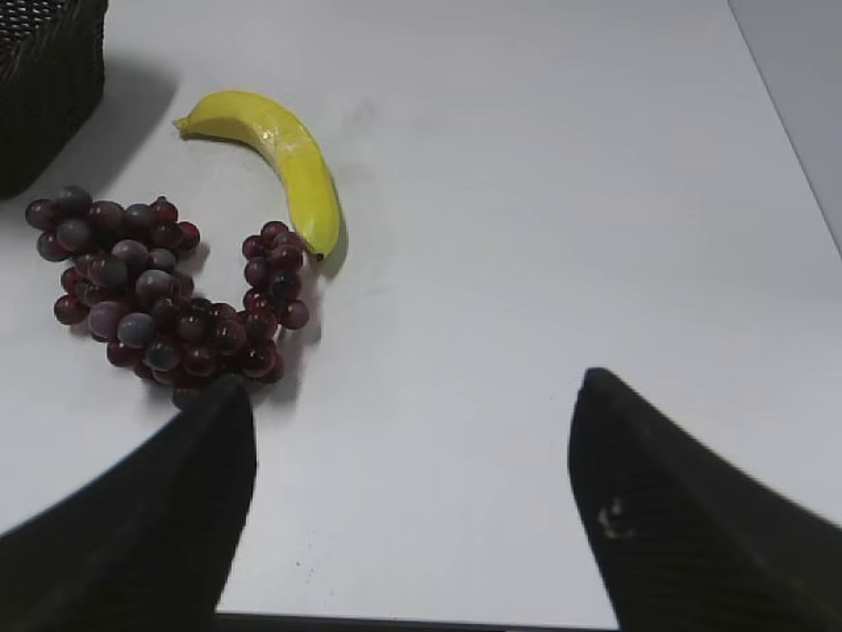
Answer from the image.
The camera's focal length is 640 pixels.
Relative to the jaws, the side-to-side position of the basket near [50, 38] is 0.221 meters left.
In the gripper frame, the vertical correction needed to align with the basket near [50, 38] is 0.049 meters up.
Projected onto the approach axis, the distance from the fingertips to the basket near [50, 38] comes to 0.339 meters.
